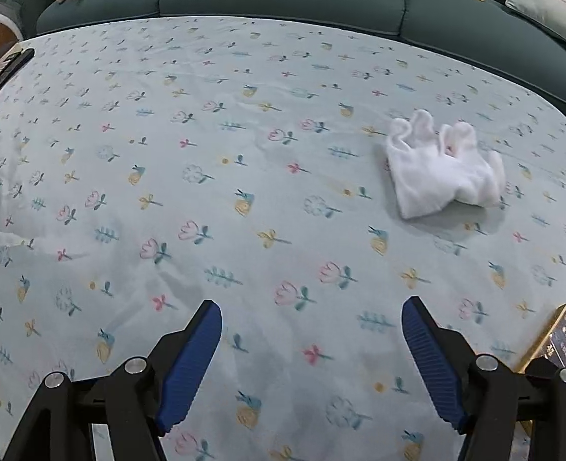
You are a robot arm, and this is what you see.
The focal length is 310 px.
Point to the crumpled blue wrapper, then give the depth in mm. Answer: No crumpled blue wrapper visible
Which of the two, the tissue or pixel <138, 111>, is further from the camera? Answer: Pixel <138, 111>
